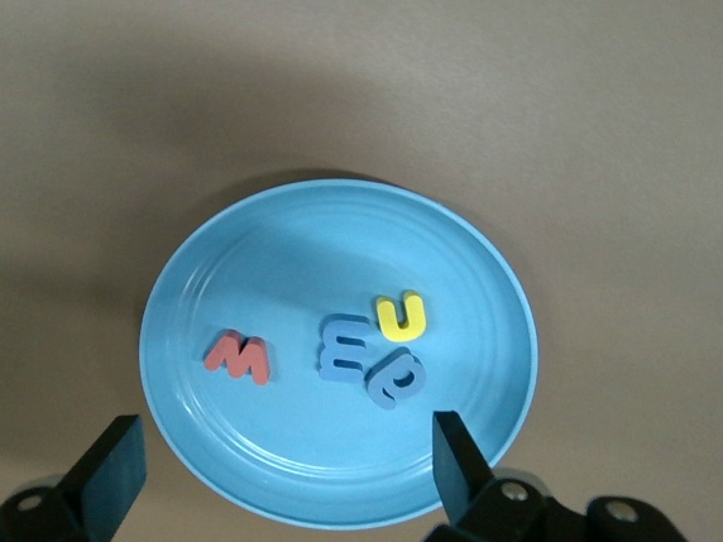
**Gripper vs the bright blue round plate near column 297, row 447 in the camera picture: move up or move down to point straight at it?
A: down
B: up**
A: down

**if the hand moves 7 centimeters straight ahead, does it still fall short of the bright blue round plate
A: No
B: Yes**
B: Yes

